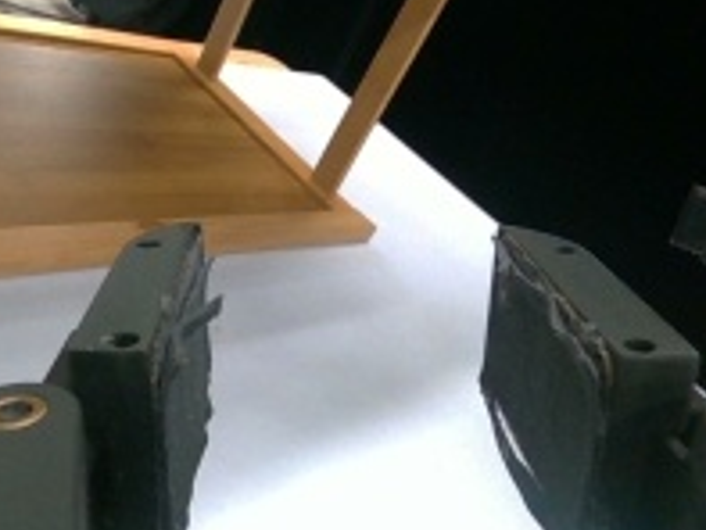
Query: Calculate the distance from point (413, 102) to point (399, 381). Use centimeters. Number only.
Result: 112.2
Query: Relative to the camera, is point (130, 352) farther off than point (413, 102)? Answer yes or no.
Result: No.
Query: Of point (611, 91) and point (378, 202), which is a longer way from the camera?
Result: point (611, 91)
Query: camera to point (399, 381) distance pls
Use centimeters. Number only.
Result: 38.2
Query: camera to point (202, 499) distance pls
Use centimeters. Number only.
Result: 26.5
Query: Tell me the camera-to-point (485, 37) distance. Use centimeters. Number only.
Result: 136.3
